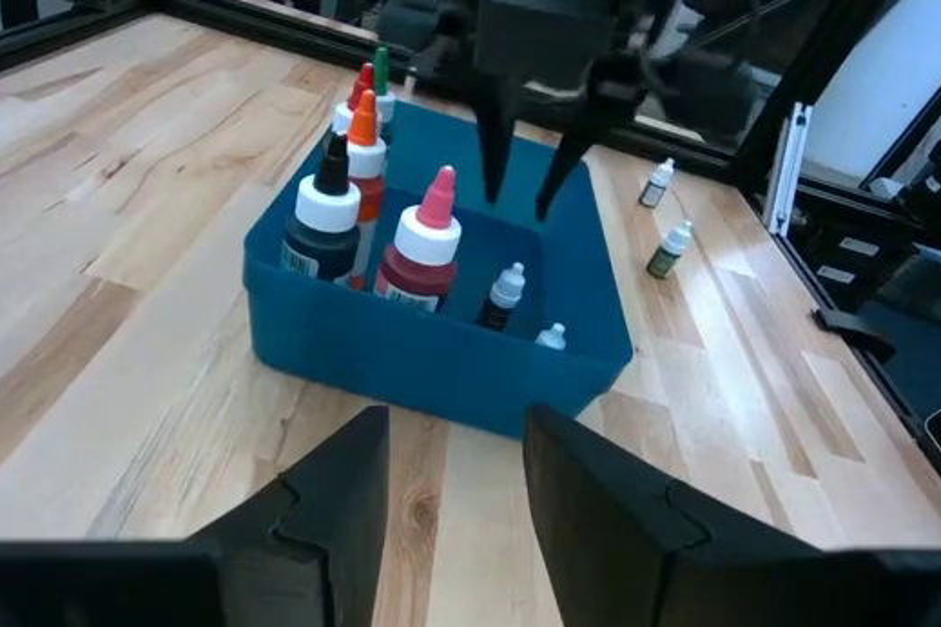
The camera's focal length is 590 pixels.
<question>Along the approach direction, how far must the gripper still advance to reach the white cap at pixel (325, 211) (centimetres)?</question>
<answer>15.9cm</answer>
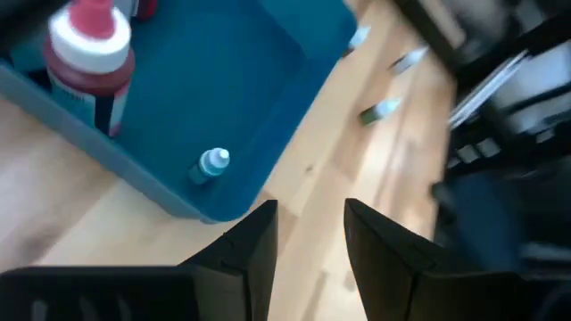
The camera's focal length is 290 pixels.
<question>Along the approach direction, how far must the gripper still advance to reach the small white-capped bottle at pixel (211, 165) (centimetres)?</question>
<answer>7.9cm</answer>
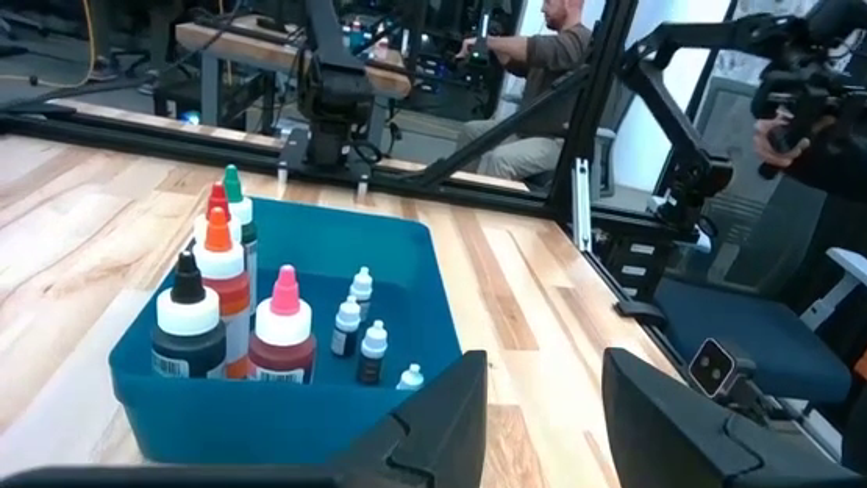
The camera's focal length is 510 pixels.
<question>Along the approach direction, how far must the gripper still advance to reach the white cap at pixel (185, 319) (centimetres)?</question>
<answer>13.4cm</answer>
